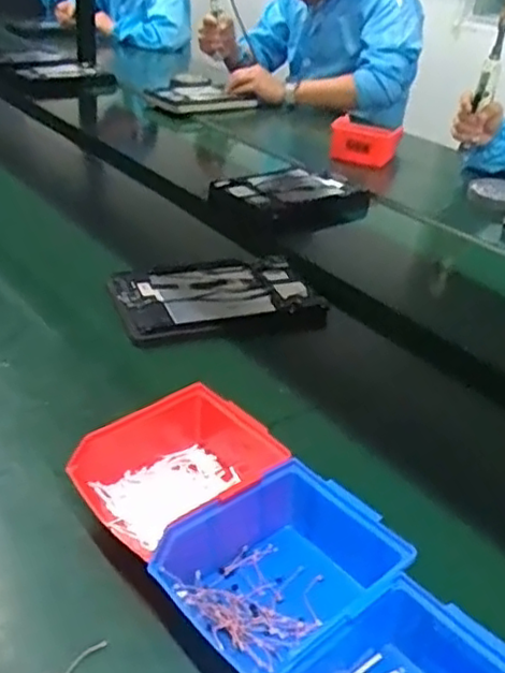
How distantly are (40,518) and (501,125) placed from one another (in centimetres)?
109.5

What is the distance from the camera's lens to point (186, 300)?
874 mm

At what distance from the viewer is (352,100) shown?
1761mm

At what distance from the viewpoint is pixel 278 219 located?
115.0 cm

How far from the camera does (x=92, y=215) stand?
1.69m

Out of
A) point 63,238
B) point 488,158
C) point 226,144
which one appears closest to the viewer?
point 63,238

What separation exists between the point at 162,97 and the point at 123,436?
132.9cm

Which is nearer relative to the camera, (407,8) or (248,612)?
(248,612)

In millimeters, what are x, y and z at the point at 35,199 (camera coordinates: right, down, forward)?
(-466, -296, 1515)

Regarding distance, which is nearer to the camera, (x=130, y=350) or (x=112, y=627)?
(x=112, y=627)

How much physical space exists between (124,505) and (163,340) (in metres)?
0.29

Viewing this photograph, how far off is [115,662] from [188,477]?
17.9 cm

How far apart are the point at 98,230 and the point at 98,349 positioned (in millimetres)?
923

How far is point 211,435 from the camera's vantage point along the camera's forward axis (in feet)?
2.12

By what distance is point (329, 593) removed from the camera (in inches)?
19.88

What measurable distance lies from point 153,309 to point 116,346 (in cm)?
7.8

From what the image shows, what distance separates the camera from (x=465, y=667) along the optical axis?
18.33 inches

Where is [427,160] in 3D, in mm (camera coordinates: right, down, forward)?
(442, -447, 1787)

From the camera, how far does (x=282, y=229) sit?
1.18m

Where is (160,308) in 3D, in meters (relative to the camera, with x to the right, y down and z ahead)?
(-0.111, -0.034, 0.847)

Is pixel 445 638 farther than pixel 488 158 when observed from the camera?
No

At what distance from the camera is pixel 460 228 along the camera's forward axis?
1293 millimetres

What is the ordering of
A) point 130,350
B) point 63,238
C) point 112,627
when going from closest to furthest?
1. point 112,627
2. point 130,350
3. point 63,238
